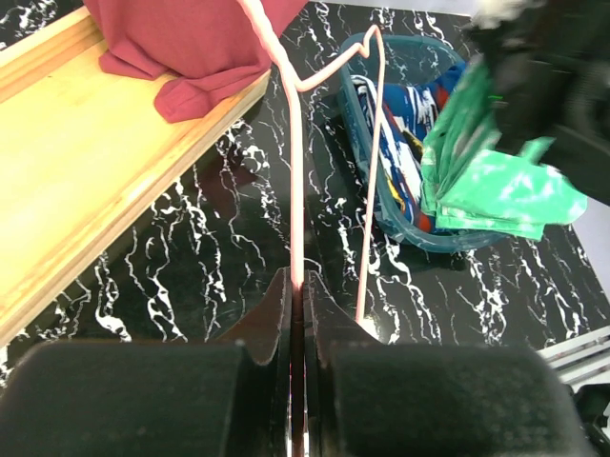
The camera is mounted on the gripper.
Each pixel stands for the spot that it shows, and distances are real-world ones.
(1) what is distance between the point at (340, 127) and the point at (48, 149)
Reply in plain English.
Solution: The distance is about 0.416 m.
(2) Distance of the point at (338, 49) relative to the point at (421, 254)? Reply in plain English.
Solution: Roughly 0.403 m.
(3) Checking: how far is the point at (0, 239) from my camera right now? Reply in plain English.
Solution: It's roughly 0.409 m from the lens.
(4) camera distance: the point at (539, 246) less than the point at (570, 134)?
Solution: no
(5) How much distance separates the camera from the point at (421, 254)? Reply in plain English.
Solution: About 0.572 m.
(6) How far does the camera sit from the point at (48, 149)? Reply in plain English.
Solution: Around 0.457 m.
